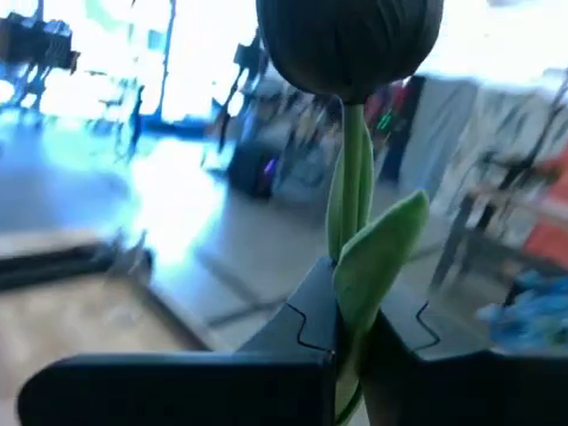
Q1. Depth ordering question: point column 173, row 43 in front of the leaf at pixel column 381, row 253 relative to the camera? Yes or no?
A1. No

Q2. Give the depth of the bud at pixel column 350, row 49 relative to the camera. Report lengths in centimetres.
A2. It's roughly 8.6 centimetres from the lens.

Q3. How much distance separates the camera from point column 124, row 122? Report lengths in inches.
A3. It's about 177.7 inches away.

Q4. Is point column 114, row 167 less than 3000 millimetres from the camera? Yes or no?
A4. No

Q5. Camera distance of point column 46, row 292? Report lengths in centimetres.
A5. That's 60.6 centimetres.

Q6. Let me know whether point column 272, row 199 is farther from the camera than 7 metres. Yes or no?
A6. No

